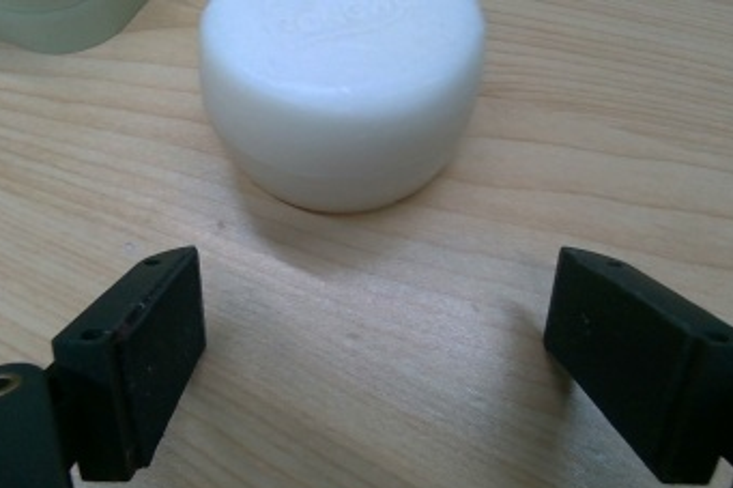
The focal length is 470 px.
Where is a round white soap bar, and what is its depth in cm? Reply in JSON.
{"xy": [342, 78], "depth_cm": 9.0}
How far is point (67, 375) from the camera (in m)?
0.061
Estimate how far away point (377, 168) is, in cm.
9.8
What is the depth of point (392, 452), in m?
0.094
